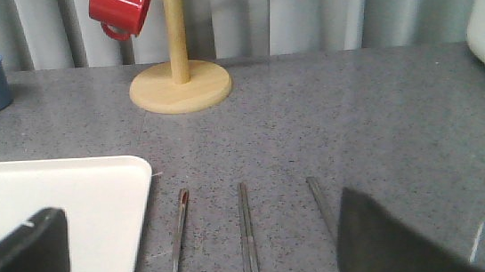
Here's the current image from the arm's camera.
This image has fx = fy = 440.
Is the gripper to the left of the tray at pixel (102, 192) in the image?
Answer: no
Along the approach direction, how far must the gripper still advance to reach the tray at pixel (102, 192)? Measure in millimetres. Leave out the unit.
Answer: 296
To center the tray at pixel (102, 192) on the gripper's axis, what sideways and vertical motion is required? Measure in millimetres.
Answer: left 102 / down 161
